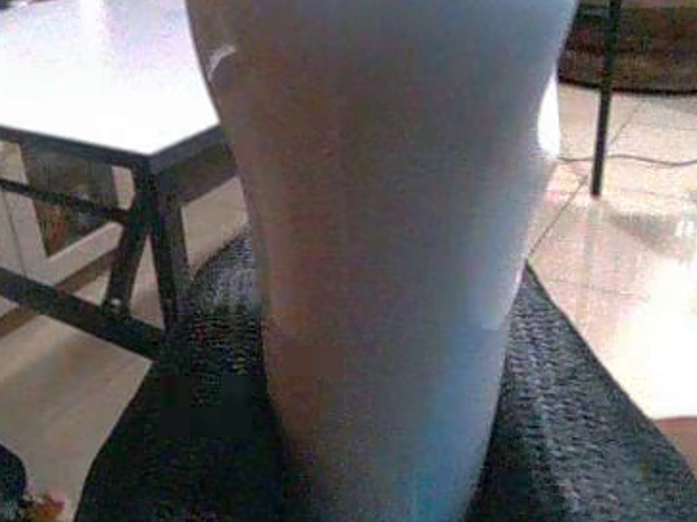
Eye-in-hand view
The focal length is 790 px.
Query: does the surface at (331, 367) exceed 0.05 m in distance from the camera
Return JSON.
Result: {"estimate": true}
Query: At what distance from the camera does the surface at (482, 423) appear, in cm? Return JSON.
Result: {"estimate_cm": 6.5}
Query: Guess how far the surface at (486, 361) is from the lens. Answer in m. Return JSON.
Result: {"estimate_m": 0.062}
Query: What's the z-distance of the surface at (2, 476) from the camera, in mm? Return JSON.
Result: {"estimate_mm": 921}
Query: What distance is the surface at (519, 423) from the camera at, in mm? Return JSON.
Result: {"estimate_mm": 70}
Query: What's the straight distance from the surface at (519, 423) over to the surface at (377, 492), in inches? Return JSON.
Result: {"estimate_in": 0.6}
